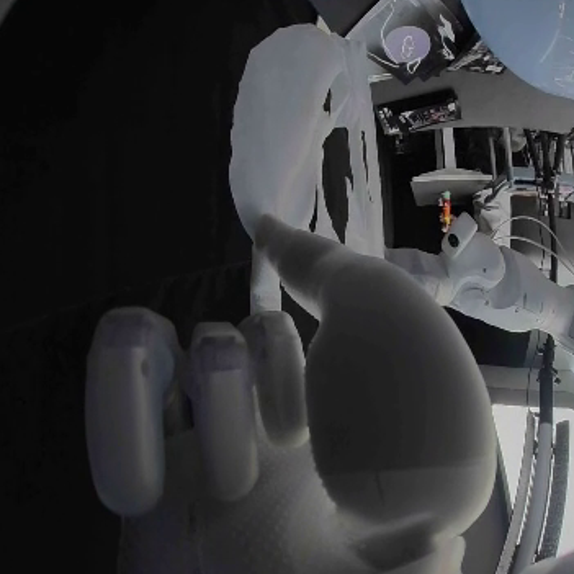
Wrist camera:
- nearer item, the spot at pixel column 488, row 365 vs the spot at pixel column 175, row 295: spot at pixel column 175, row 295
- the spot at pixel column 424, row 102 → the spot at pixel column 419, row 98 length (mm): 13
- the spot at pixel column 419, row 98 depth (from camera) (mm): 389
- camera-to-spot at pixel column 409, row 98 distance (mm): 403
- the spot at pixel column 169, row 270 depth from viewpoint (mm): 382
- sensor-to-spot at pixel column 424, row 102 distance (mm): 386
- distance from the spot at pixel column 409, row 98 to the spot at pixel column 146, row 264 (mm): 625
